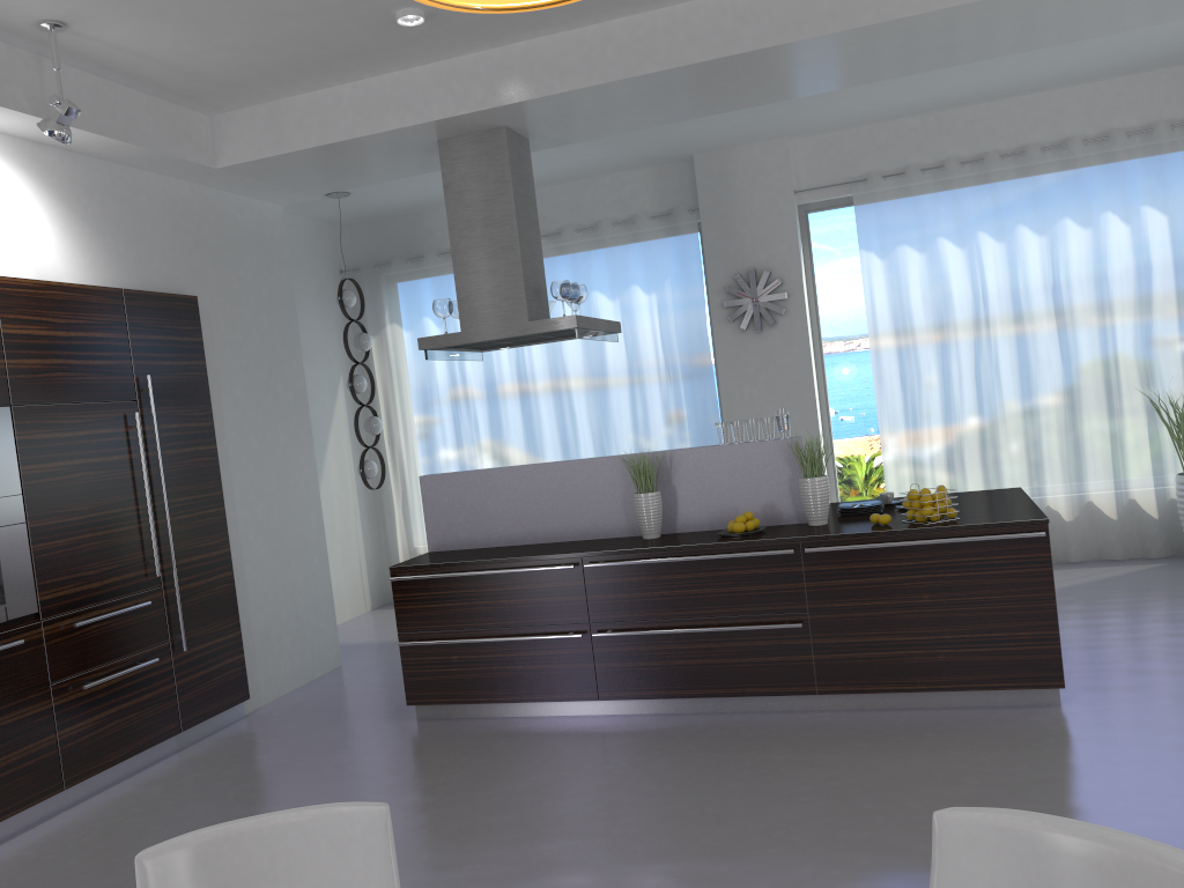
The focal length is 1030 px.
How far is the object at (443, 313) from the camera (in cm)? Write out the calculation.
Edge pixels: (432, 303), (447, 331)
True size: about 18.9 cm
Size in the image = sqrt((447 - 432)^2 + (331 - 303)^2) = 32 px
Depth = focal length * true size / size in the image = 1030 * 18.9 / 32 = 608.3 cm
